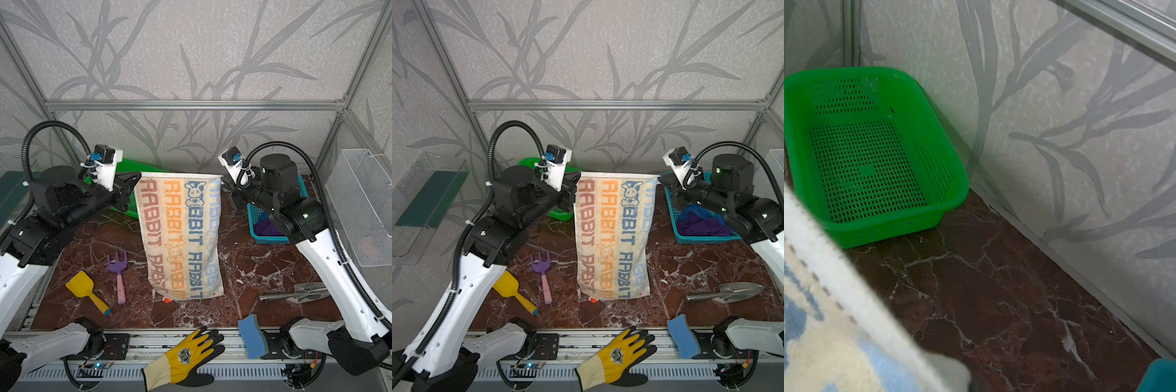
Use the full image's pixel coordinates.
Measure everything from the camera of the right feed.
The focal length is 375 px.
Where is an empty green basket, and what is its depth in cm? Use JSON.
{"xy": [866, 151], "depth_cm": 74.6}
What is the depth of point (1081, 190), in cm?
61.9
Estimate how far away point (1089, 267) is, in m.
0.67
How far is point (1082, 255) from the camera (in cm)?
66.9
